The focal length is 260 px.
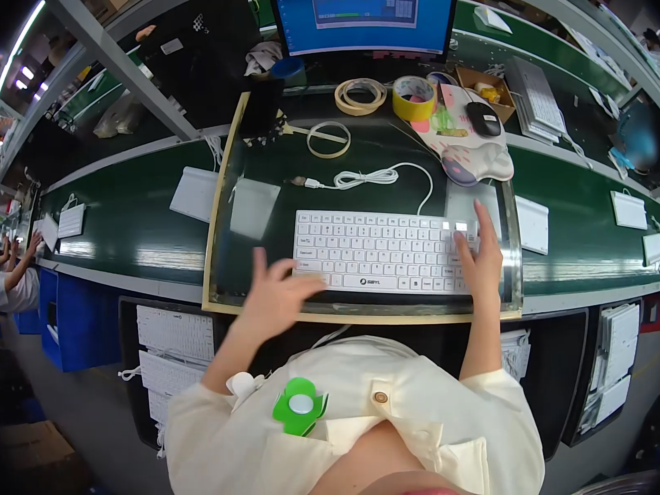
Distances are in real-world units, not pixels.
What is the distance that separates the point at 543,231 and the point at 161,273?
38.64 inches

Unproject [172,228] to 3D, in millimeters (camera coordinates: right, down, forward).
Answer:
(-1047, -130, 1459)

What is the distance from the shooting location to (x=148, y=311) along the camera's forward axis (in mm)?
578

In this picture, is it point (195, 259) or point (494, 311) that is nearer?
point (494, 311)

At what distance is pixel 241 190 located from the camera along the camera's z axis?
50.7 cm

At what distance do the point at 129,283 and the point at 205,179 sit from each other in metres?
0.378

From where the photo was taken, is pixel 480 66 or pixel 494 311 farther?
pixel 480 66

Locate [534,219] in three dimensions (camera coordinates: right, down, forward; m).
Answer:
(0.497, -0.070, 0.474)

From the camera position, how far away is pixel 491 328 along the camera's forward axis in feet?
1.040

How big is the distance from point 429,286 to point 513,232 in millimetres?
211

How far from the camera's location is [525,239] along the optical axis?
0.476m

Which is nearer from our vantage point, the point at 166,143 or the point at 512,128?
the point at 512,128

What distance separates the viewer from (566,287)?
0.437 metres

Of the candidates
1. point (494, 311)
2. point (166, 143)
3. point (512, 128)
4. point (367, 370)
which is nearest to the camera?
point (367, 370)

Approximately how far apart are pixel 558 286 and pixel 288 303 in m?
0.637

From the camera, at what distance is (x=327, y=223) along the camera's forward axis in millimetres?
402

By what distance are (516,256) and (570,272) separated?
0.967ft

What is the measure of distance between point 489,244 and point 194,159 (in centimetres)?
194.2

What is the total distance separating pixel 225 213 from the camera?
1.550ft

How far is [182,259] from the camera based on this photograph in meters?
0.555

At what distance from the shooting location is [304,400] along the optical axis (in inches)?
8.82

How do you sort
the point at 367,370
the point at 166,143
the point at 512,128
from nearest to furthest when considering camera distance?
the point at 367,370 < the point at 512,128 < the point at 166,143

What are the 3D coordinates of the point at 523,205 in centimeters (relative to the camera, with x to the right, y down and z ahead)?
(45.6, -10.3, 47.2)
